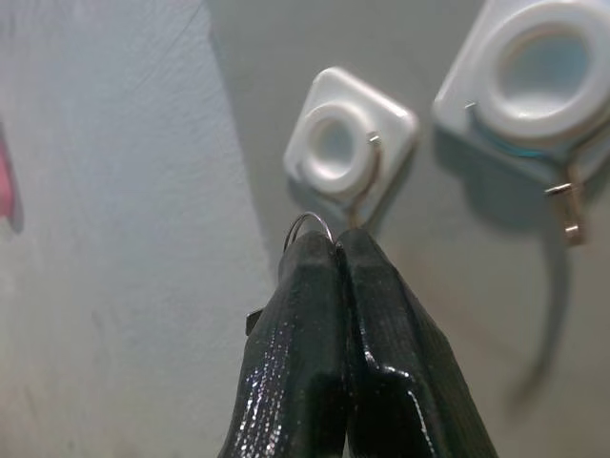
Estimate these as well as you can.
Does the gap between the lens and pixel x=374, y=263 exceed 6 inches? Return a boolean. False
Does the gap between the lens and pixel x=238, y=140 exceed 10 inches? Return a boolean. False
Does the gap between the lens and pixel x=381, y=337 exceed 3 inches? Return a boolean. False
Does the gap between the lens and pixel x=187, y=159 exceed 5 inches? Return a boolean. True
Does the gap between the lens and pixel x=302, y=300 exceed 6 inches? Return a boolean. False
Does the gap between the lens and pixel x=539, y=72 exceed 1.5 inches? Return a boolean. True
